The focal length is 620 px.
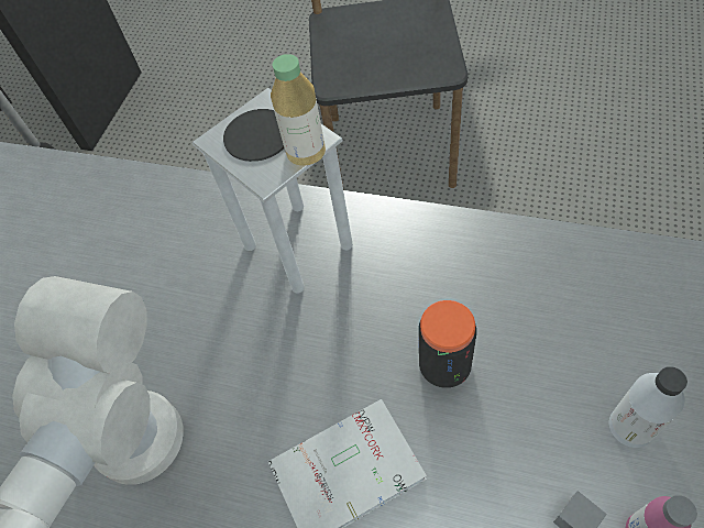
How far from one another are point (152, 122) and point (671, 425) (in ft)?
7.004

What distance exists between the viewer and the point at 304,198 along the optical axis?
110.6 cm

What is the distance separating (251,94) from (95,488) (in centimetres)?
186.7

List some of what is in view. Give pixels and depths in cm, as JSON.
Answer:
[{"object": "bottle", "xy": [664, 514], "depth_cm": 66.4}, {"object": "book", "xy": [347, 470], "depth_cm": 82.4}, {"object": "coaster", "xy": [253, 135], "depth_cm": 83.9}]

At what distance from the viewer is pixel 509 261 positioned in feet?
3.260

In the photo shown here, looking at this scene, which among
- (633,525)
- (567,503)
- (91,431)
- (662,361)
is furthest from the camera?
(662,361)

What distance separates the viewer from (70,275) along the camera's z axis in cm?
106.5

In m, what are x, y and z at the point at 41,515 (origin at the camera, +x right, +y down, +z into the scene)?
(-0.321, 0.259, 0.640)

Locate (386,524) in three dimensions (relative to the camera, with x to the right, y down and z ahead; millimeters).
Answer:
(45, 336, 800)

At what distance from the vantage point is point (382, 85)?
1.733 metres

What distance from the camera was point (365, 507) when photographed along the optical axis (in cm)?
79.6

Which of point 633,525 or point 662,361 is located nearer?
point 633,525

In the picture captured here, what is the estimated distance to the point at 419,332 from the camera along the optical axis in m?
0.815

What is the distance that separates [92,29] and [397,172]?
4.021ft

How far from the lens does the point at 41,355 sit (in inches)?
27.60

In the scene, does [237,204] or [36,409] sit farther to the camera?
[237,204]

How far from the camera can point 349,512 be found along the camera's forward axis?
2.608ft

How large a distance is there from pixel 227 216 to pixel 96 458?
516 mm
